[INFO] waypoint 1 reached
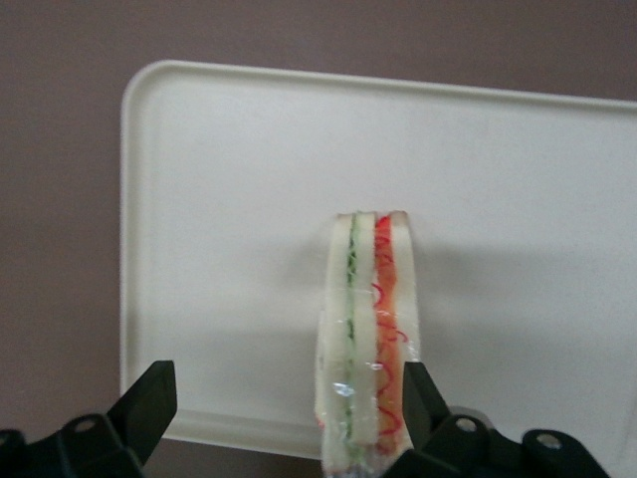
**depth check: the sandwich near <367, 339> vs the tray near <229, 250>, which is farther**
The farther one is the tray.

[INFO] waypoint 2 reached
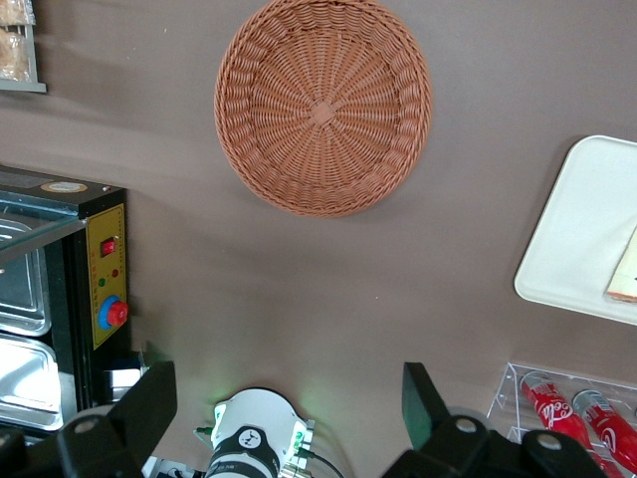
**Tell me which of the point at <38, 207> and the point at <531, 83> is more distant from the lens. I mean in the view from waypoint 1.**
Probably the point at <38, 207>.

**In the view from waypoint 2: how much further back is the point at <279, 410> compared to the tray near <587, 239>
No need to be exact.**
Depth difference is 13 centimeters.

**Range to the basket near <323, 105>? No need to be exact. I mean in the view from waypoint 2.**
I'd say 56 centimeters.

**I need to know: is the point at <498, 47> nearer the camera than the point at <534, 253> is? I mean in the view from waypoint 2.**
yes

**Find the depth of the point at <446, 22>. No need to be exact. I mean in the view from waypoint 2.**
52 centimeters or so.

